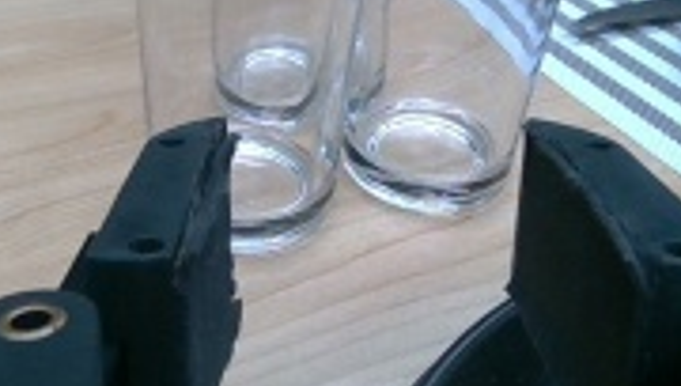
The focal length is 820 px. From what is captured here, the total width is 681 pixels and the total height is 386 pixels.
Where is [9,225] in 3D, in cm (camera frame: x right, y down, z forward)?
(-9.8, 0.9, 24.0)

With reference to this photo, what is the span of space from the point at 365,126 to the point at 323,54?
48 mm

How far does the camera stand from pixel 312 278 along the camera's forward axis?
0.236 m

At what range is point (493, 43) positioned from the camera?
22.6cm

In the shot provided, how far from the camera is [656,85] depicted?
344 mm

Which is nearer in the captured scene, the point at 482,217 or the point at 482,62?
the point at 482,62

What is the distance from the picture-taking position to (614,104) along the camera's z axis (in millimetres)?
328

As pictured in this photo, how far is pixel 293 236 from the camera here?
24.3 centimetres

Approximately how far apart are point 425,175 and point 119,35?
0.156 meters

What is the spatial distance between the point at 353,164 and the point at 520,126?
0.177 ft

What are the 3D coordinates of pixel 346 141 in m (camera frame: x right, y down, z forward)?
(0.002, -0.017, 0.267)

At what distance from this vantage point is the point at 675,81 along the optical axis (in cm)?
34.7

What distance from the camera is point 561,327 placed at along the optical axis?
0.305 feet

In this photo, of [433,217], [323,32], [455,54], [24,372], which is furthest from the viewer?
[433,217]

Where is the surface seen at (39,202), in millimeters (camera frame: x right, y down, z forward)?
(-93, 3, 249)

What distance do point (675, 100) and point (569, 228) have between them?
270mm

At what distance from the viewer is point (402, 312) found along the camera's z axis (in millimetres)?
229

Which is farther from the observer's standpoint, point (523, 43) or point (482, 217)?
point (482, 217)

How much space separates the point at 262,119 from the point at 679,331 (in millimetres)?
149

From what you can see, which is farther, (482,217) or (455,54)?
(482,217)

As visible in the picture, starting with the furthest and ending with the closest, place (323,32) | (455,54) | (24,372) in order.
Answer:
(455,54) > (323,32) > (24,372)

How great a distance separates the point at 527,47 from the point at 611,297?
163 mm

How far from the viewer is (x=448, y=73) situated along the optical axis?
0.230m
